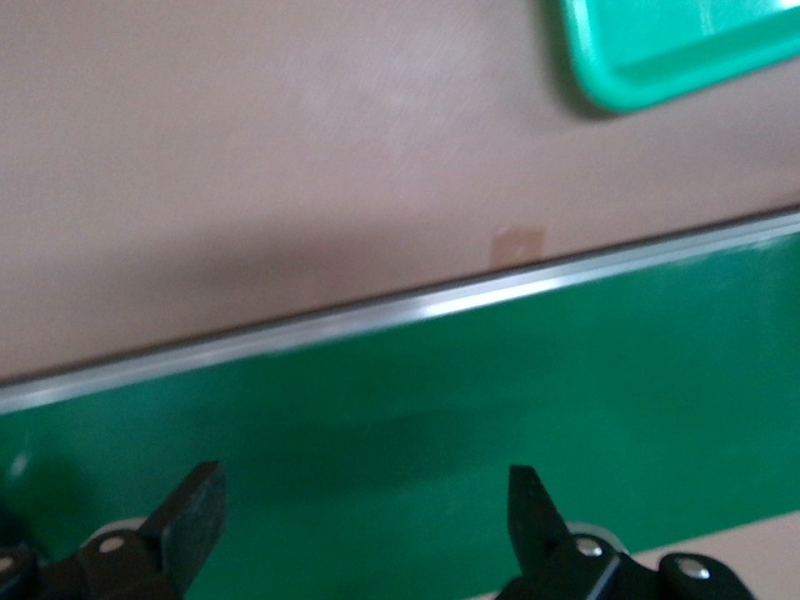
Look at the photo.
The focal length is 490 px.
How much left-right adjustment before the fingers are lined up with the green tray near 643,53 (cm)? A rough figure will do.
13 centimeters to the right
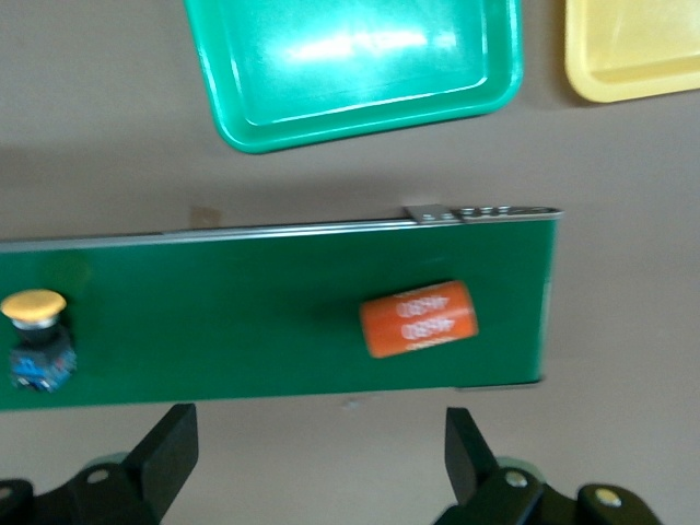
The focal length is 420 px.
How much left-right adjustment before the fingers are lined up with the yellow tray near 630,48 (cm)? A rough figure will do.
24 centimeters to the right
